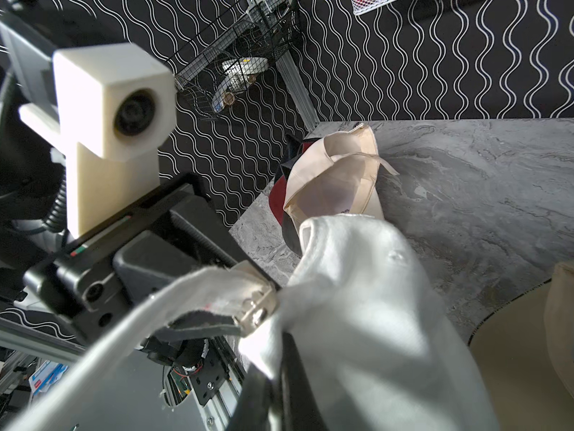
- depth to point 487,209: 43.6 centimetres
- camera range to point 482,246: 40.4 centimetres
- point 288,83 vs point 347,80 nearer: point 347,80
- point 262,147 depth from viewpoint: 87.6 centimetres
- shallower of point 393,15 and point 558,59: point 558,59
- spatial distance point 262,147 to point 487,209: 66.4 centimetres
